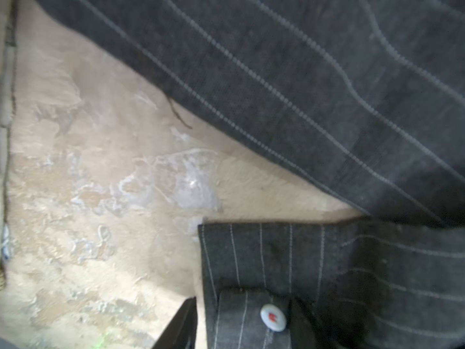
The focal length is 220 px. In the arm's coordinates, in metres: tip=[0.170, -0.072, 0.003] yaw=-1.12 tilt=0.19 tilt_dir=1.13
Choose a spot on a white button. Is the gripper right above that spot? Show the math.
White button: pixel (273, 317)
Going straight down, the gripper lands at: (241, 313)
Gap right in the image ≈ 0.014 m
Gap up in the image ≈ 0.006 m
Image right, in the arm's axes = (cos(yaw), sin(yaw)) = (cos(-1.12), sin(-1.12)) = (0.436, -0.900)
Image up, in the arm's axes = (-sin(yaw), cos(yaw)) = (0.900, 0.436)
Move = gap right * image right + gap up * image up = 0.014 * (0.436, -0.900) + 0.006 * (0.900, 0.436) = (0.012, -0.010) m
Goal = tip + move = (0.170, -0.072) + (0.012, -0.010) = (0.182, -0.082) m
Length of the move = sqrt(0.012^2 + (-0.010)^2) = 0.016 m
Lined up (within 0.02 m)? 0.016 < 0.02, so yes
